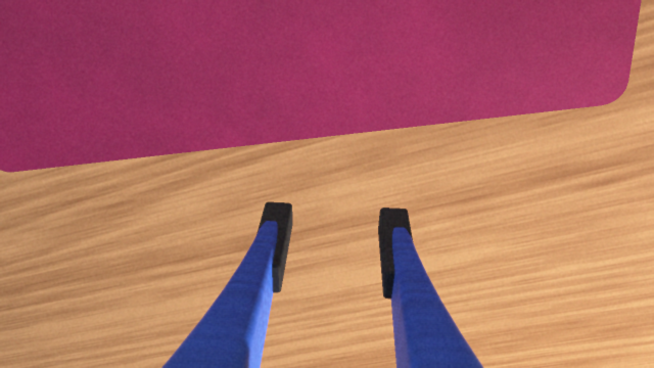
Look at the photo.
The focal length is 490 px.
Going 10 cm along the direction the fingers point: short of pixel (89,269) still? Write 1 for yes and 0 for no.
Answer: 1
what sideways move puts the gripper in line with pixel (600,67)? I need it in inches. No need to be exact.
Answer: Around 6 in to the right.
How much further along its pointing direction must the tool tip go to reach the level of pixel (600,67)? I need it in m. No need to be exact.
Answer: Pixel (600,67) is 0.16 m ahead.
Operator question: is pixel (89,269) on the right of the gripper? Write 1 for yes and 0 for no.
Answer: 0
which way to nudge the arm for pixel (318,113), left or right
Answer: Easy: left.
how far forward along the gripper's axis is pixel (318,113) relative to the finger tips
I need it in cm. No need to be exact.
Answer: Estimated 17 cm.
